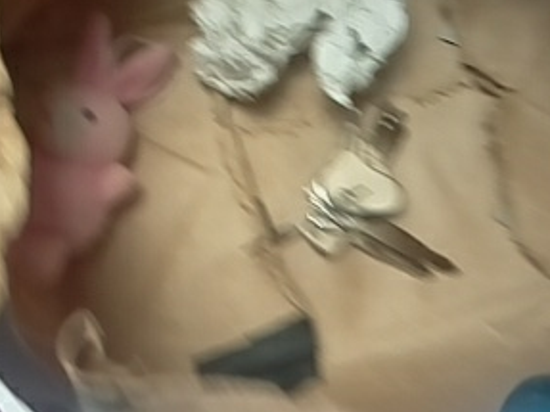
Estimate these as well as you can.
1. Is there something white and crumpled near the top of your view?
Yes, there is a crumpled white object near the top.
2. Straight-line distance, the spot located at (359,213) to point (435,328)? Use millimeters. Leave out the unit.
53
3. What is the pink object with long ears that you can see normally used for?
It looks like a toy, which is normally used for play.
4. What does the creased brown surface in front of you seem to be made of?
Brown paper or cardboard
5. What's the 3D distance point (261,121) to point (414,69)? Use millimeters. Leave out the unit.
67
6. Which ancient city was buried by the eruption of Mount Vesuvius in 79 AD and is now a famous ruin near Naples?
Pompeii was buried by the eruption of Mount Vesuvius in 79 AD.
